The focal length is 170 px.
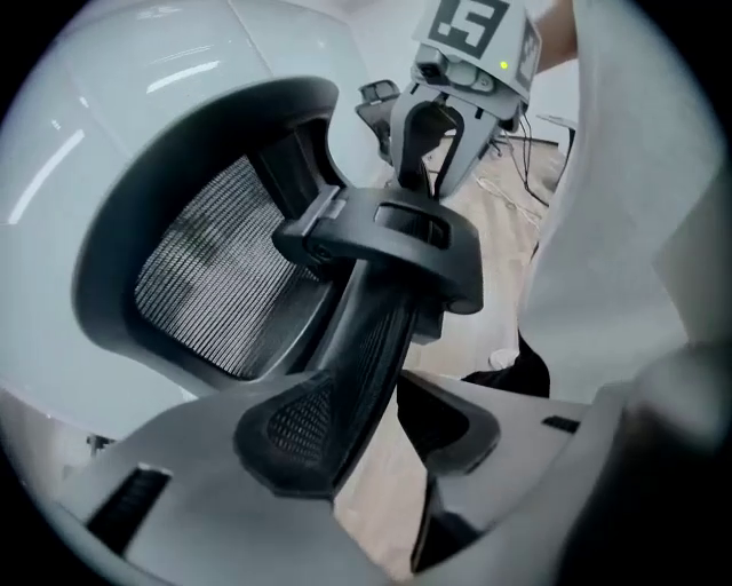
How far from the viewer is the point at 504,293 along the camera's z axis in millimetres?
839

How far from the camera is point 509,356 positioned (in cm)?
66.6

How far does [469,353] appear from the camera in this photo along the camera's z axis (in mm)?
749

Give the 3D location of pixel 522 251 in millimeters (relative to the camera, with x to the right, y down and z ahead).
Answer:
(1060, -269, 931)

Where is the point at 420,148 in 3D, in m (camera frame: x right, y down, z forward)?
(0.057, -0.153, 0.151)

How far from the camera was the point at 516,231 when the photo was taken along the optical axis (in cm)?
101.1

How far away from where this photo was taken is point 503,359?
669 millimetres

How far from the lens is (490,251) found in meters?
0.992

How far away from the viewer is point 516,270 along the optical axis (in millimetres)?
884

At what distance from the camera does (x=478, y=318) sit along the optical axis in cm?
81.5

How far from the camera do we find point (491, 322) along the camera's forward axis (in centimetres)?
79.0

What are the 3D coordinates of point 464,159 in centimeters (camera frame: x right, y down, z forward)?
(8.5, -11.4, 11.7)
